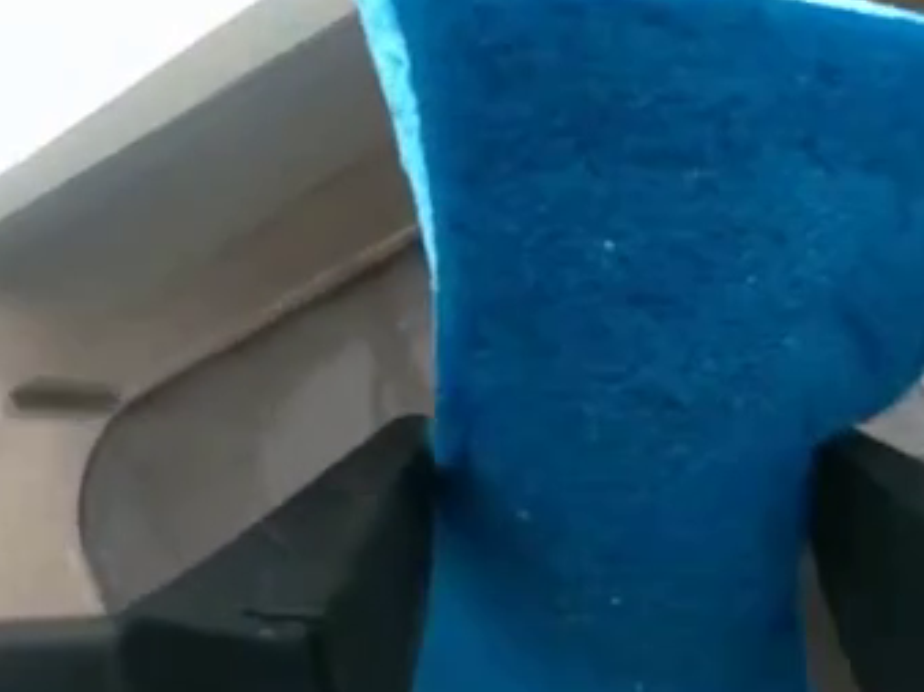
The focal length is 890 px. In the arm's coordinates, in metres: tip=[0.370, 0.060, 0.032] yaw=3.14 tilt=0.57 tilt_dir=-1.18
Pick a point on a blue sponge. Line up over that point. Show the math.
Blue sponge: at (654, 299)
Spot straight below the gripper: (635, 458)
Offset right in the picture ≈ 0.006 m
Offset up in the picture ≈ 0.016 m
Picture right, in the arm's axes = (cos(yaw), sin(yaw)) = (cos(3.14), sin(3.14)) = (-1.000, 0.002)
Picture up, in the arm's axes = (-sin(yaw), cos(yaw)) = (-0.002, -1.000)
Move = offset right × picture right + offset up × picture up = 0.006 × (-1.000, 0.002) + 0.016 × (-0.002, -1.000) = (-0.006, -0.016) m
New position = tip + move = (0.370, 0.060) + (-0.006, -0.016) = (0.364, 0.044) m
Distance to move = √((-0.006)² + (-0.016)²) = 0.017 m
Lined up already (within 0.02 m)? 0.017 < 0.02, so yes
